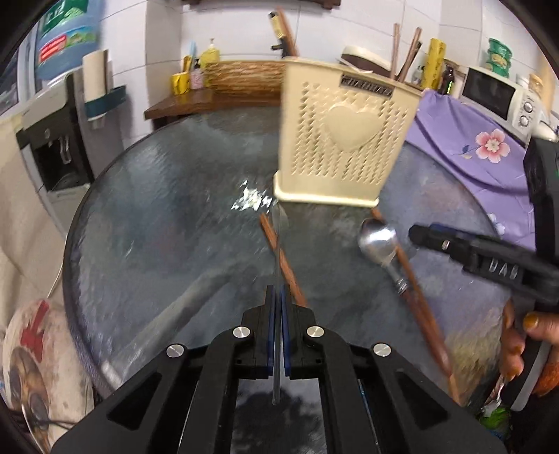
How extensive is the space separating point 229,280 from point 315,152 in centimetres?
14.7

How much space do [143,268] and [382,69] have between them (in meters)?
1.12

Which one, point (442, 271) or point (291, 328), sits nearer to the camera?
point (291, 328)

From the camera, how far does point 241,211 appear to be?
0.755 feet

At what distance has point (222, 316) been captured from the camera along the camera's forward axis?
149 mm

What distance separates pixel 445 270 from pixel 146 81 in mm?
984

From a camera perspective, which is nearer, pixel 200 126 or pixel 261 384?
pixel 261 384

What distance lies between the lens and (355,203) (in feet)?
0.82

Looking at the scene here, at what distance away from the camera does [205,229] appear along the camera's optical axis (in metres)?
0.21

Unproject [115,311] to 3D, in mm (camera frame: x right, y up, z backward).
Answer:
(-139, -65, -134)

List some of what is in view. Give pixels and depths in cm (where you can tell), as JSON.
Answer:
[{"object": "water dispenser", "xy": [52, 139]}, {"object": "round glass table", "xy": [167, 195]}, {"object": "microwave", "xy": [495, 94]}, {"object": "cream perforated utensil holder", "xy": [344, 139], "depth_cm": 18.8}, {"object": "purple flowered cloth", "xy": [471, 139]}, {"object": "wooden shelf", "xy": [196, 101], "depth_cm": 61.2}]

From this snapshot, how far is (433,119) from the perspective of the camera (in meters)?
0.66

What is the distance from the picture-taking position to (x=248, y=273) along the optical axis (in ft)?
0.58

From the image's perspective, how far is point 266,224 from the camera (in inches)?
8.47

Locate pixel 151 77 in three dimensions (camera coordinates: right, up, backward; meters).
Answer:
(-0.494, 0.610, -0.547)

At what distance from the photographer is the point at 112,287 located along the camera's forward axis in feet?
0.49

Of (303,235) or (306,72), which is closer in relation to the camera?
(306,72)

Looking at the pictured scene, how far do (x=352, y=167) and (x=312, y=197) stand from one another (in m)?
0.06
